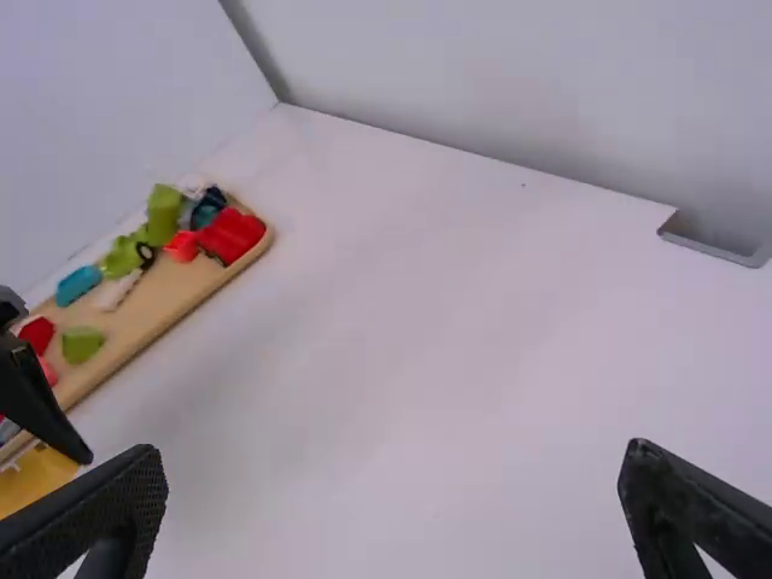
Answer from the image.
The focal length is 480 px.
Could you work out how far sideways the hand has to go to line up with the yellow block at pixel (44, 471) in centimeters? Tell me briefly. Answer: 16.9 cm left, more or less.
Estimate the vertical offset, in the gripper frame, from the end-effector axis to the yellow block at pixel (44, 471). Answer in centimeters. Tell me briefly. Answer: You'd move 10.5 cm down.
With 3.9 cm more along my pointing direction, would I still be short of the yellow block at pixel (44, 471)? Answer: Yep.
